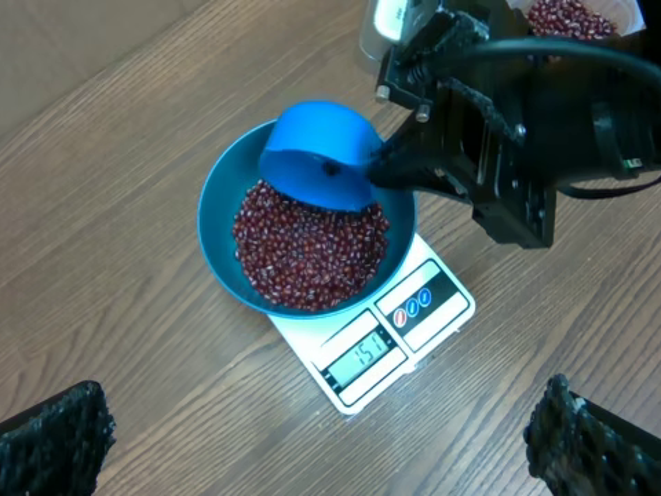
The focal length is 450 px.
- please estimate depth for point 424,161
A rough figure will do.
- 23 cm
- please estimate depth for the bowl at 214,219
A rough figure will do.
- 36 cm
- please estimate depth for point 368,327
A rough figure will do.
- 39 cm
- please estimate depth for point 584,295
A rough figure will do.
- 41 cm
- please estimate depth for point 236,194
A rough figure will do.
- 39 cm
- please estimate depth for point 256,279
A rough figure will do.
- 37 cm
